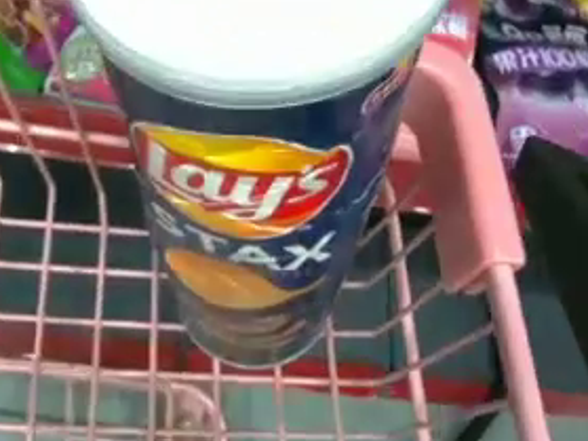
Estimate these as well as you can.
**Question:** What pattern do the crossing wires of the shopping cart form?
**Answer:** An open grid

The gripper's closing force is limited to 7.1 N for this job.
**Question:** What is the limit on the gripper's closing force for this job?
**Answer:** The gripper's closing force is limited to 7.1 N.

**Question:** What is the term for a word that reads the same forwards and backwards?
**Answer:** A palindrome

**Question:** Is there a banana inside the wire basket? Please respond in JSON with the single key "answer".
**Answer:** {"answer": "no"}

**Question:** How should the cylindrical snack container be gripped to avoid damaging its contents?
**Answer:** Gently, around its sides

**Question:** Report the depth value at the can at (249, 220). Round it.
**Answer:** About 15 centimeters.

